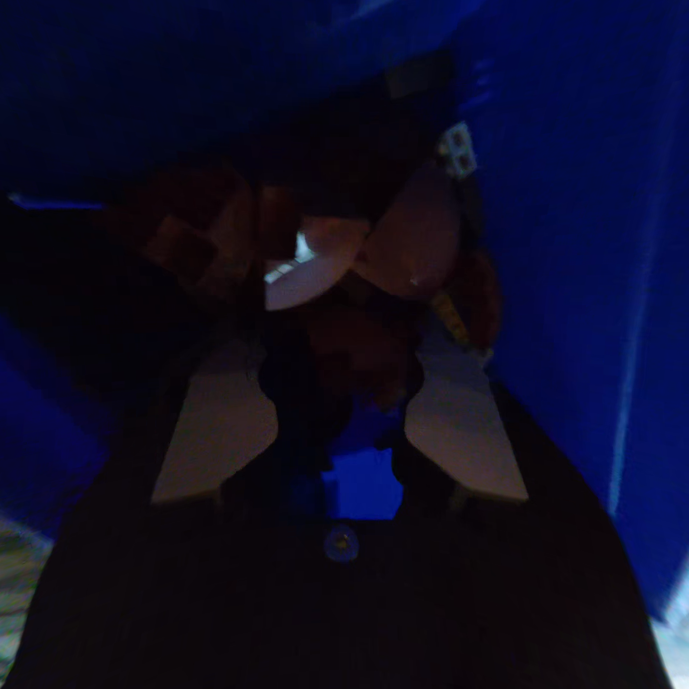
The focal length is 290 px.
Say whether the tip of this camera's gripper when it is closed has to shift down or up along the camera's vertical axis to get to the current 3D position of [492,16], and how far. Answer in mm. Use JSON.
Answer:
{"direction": "up", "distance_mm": 78}

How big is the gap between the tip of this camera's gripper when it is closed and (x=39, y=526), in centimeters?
20.3

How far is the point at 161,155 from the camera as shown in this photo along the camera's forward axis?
8.6 cm

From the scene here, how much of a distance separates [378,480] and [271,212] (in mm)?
163

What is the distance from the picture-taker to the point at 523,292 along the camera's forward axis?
0.361 ft

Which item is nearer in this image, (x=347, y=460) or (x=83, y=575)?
(x=83, y=575)

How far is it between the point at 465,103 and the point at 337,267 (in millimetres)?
72

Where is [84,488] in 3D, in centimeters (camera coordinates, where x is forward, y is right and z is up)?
(18.4, -16.5, -9.1)

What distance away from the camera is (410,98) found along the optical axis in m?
0.10

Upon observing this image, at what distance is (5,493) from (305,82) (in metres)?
0.24

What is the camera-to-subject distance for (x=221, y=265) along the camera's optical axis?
98mm

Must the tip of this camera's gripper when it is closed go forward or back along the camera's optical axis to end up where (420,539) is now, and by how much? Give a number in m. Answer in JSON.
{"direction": "back", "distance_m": 0.093}

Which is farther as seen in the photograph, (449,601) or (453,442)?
(453,442)

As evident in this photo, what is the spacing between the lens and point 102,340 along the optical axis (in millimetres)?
126

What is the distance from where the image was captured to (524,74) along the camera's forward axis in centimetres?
7.5

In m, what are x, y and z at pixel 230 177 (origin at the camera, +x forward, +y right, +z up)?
(0.091, -0.036, 0.052)

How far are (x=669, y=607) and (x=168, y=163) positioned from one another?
21.9 cm

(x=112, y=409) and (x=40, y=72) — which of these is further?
(x=112, y=409)

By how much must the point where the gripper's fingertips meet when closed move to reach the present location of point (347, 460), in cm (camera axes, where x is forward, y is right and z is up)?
(5.7, 0.3, -9.0)

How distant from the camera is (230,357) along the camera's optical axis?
0.328 feet

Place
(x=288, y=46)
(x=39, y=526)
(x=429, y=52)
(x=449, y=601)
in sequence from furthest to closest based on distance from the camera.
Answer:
(x=39, y=526)
(x=429, y=52)
(x=288, y=46)
(x=449, y=601)

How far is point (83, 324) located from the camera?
118 mm

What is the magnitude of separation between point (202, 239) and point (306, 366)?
58mm

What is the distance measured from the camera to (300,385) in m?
0.13

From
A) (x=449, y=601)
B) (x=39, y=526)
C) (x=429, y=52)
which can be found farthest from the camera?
(x=39, y=526)

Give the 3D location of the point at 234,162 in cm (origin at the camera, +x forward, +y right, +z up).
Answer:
(10.5, -4.0, 6.6)

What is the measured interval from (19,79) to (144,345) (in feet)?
0.35
